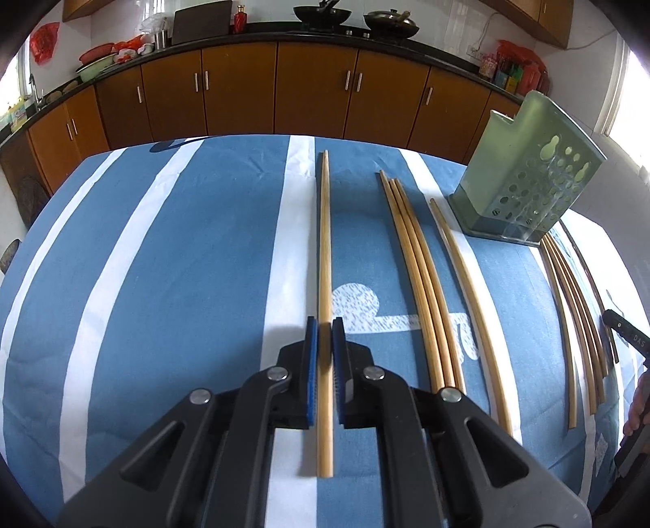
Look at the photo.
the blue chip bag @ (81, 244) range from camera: can't see any blue chip bag
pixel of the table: (162, 264)
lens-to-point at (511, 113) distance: 961 millimeters
